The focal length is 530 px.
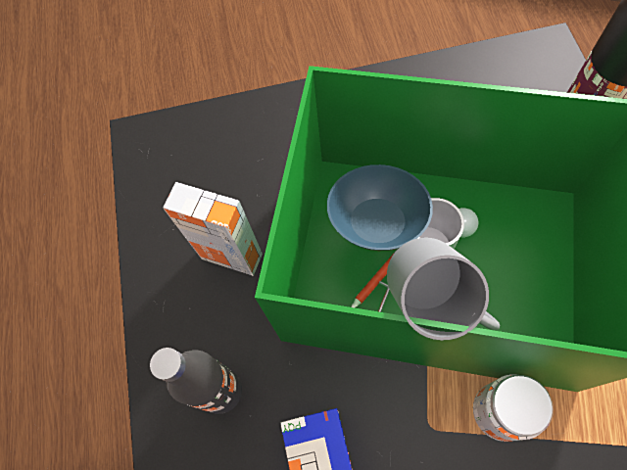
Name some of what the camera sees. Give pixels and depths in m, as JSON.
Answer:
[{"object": "marker", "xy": [371, 284], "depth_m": 0.747}, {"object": "jar", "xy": [513, 408], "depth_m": 0.592}, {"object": "bottle", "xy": [197, 380], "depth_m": 0.558}, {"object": "box", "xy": [215, 227], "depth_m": 0.632}]

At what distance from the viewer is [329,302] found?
29.68 inches

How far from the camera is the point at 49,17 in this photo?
224.2cm

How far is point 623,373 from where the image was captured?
0.55 metres

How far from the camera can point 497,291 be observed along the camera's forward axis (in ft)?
2.44

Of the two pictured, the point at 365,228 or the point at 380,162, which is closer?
the point at 365,228

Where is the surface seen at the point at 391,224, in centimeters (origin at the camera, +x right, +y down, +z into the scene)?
(10.3, -1.4, 69.2)

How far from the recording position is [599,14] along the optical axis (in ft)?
6.74

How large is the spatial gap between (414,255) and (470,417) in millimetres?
287

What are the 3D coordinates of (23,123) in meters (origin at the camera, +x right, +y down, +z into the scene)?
(-1.118, -0.429, 2.031)

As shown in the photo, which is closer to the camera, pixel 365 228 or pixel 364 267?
pixel 365 228

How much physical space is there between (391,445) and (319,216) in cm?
33.9

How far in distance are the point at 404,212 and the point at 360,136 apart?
0.14 metres

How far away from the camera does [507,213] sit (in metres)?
0.79

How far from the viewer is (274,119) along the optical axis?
88.7 cm

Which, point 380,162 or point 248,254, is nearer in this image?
point 248,254

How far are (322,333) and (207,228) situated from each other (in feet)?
0.63

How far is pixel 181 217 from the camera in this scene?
64.2 cm
